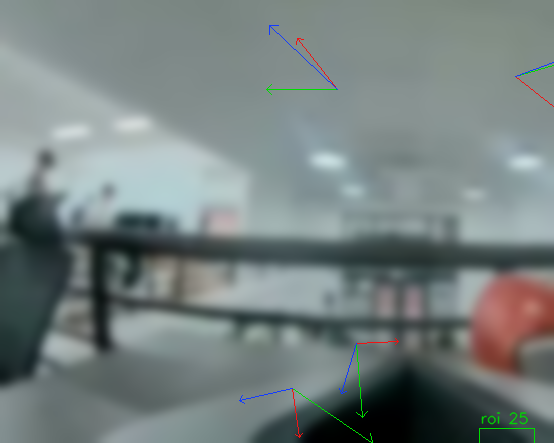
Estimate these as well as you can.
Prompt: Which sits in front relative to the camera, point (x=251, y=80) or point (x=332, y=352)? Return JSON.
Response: {"result": "point (x=332, y=352)"}

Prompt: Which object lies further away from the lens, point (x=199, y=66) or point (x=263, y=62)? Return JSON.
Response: {"result": "point (x=263, y=62)"}

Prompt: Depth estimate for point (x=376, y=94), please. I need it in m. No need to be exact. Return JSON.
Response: {"result_m": 4.3}

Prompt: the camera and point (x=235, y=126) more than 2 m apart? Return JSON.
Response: {"result": true}

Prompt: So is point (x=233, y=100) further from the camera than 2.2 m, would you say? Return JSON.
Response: {"result": true}

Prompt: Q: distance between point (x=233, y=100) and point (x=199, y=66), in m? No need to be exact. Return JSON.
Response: {"result_m": 0.8}

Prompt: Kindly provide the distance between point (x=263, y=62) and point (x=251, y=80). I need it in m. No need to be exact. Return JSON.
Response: {"result_m": 0.3}

